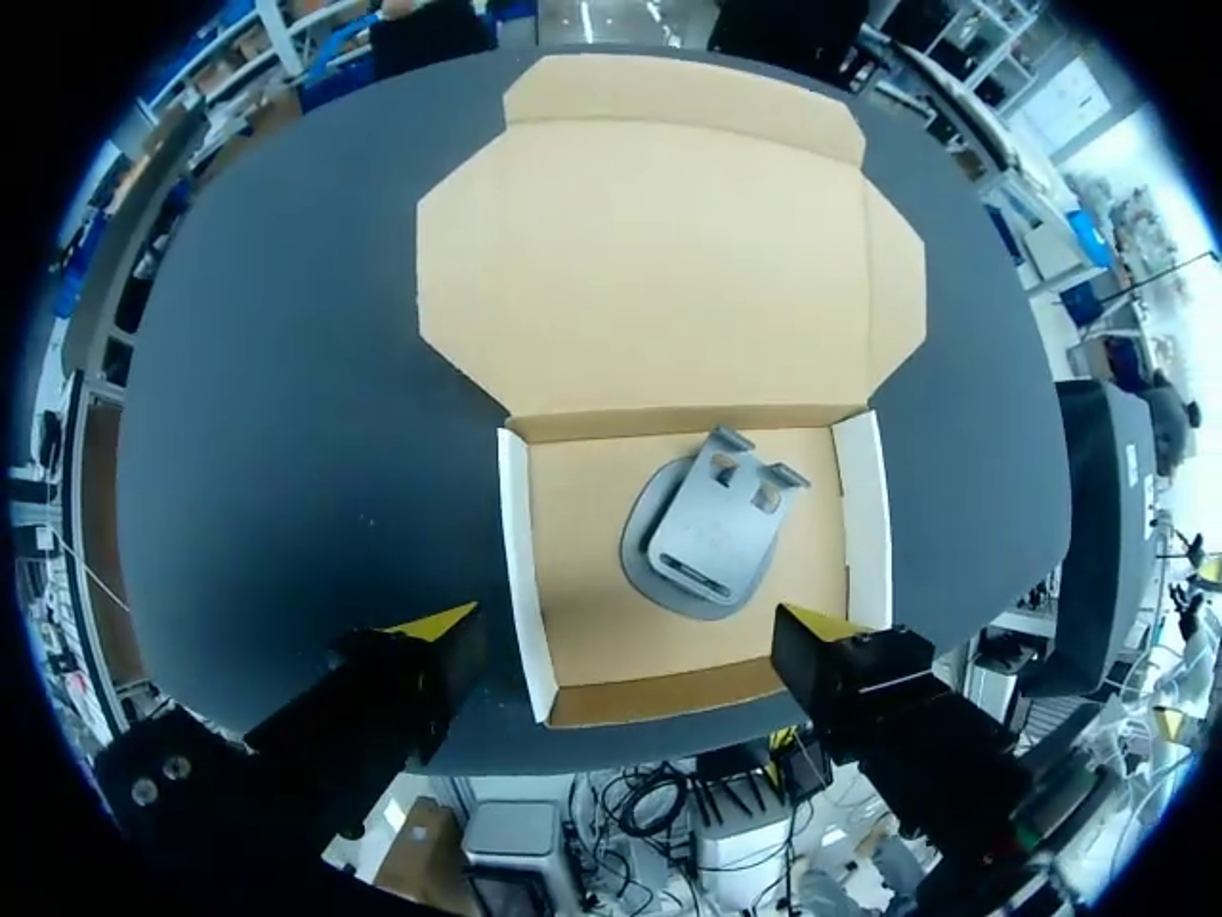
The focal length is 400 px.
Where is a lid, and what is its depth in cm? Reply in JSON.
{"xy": [667, 249], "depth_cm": 16.2}
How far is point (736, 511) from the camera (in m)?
0.208
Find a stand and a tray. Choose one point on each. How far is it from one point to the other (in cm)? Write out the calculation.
Stand: at (703, 539), depth ≈ 20.5 cm
Tray: at (573, 574), depth ≈ 21.1 cm
Gap across the image ≈ 7.1 cm
Depth gap = 21.1 - 20.5 = 0.6 cm
Distance = √(gap across the image² + depth gap²) = √(7.1² + 0.6²) = 7.1 cm
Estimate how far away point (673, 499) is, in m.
0.220
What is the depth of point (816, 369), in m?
0.191
